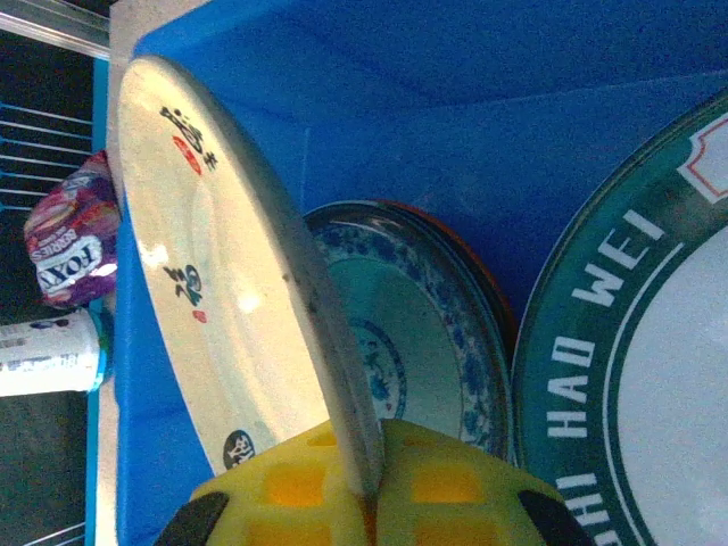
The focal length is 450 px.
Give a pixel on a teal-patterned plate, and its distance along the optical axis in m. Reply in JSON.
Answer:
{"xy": [415, 341], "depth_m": 0.170}

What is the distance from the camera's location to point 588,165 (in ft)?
0.496

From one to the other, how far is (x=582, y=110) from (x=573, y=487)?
122 millimetres

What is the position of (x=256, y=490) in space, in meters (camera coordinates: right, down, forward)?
(-0.016, 0.031, 0.063)

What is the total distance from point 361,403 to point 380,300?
0.395 ft

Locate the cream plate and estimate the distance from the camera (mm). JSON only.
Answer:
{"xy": [216, 284], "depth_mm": 161}

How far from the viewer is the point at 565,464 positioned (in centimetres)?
13.3

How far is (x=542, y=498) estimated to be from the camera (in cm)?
6.0

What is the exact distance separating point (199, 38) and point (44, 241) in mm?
410

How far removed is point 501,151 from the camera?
0.173m

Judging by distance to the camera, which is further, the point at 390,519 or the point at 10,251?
the point at 10,251

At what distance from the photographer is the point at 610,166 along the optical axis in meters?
0.147

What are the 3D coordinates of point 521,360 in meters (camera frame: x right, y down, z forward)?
(0.048, 0.025, 0.136)

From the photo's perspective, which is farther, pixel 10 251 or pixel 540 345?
pixel 10 251

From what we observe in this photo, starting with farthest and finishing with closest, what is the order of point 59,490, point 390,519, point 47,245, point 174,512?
point 59,490 > point 47,245 > point 174,512 > point 390,519

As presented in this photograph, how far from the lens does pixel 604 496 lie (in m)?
0.130

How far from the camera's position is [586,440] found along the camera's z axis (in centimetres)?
13.2

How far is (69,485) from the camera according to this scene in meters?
0.594

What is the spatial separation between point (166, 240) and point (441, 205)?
112mm
